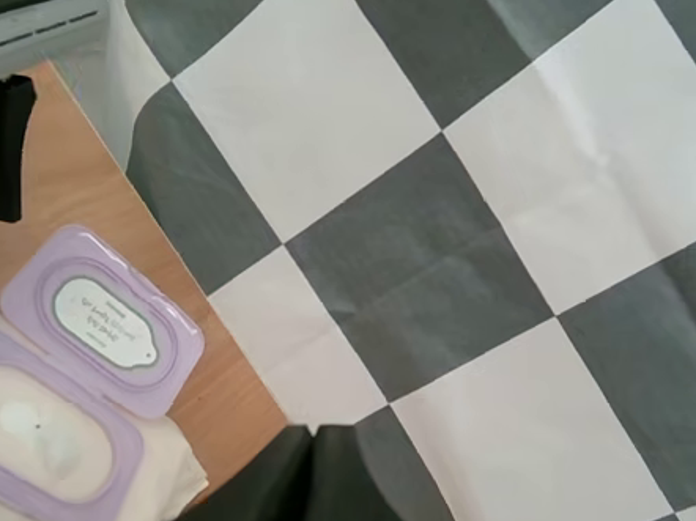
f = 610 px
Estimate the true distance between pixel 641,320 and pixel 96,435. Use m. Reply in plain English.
My estimate is 0.335 m.
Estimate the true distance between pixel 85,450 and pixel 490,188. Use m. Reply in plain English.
My estimate is 0.298 m.
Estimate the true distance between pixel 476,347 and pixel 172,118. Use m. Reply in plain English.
My estimate is 0.300 m.
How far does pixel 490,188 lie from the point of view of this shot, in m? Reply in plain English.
The camera is 0.426 m from pixel 490,188.
